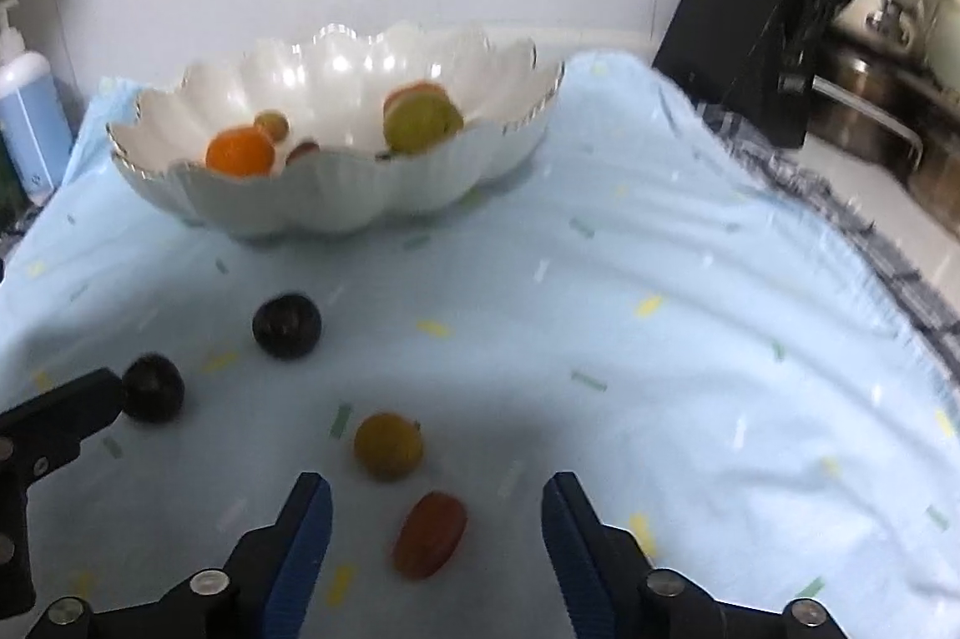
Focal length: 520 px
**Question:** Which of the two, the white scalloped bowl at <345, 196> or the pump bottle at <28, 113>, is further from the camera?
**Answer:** pump bottle

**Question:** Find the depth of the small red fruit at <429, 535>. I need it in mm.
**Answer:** 146

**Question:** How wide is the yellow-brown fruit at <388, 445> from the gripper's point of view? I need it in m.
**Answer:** 0.023

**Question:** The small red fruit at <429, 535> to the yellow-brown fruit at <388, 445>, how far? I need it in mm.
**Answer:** 33

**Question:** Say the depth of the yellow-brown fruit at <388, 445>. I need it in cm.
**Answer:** 16.3

